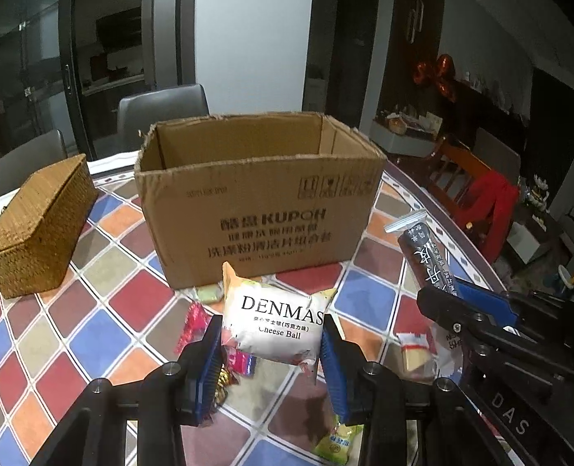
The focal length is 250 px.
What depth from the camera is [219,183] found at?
19.2 cm

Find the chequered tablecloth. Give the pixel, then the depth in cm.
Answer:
(118, 348), 20.1 cm

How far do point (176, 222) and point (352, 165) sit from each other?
163 mm

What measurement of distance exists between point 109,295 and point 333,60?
371.3cm

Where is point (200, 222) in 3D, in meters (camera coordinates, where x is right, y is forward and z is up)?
(-0.075, 0.212, 0.010)

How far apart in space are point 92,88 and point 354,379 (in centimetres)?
379.6

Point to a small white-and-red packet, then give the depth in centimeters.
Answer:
(416,350), 22.4 centimeters

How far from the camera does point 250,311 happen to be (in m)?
0.10

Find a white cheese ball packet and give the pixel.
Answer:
[276,323]

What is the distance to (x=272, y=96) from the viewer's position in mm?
1277

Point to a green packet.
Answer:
(336, 440)

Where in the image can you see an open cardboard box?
[258,199]

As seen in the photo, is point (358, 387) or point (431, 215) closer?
point (358, 387)

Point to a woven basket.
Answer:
[37, 228]

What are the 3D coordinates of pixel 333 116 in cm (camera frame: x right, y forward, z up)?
(66.3, 321.6, 162.6)

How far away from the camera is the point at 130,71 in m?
2.39

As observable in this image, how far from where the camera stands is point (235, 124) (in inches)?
11.79

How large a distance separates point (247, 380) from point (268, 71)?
4.597 ft

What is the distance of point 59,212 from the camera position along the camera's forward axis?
0.26 meters

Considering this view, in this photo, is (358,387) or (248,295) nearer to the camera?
(358,387)

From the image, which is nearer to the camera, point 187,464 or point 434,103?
point 187,464

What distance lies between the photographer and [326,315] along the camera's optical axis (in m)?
0.11

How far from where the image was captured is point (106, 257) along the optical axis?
0.29 metres
